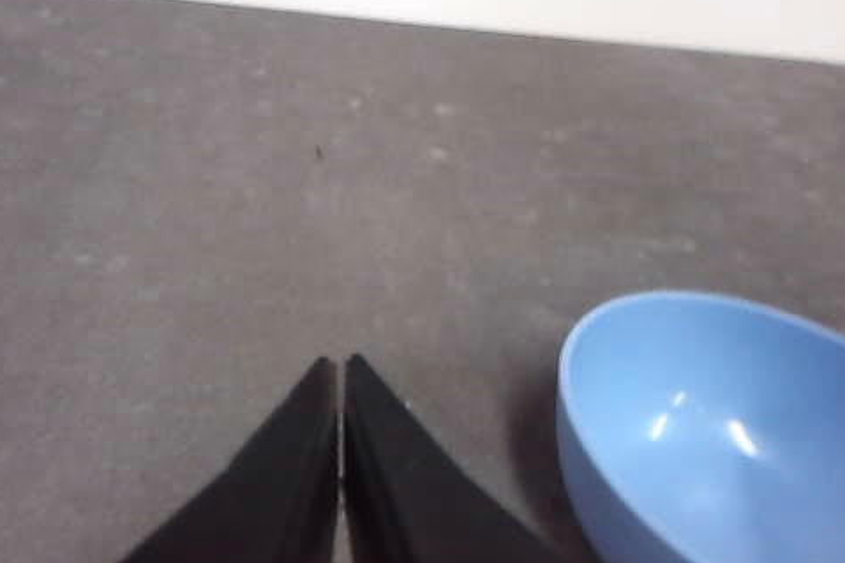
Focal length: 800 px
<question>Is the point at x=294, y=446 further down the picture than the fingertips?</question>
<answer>yes</answer>
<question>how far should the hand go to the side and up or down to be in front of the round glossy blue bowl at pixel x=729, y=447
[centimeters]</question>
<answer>14.1 cm to the right and 12.1 cm down</answer>
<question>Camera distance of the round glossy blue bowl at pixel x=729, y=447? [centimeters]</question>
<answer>29.4 cm</answer>
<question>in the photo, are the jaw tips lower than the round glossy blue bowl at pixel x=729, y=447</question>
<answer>no</answer>
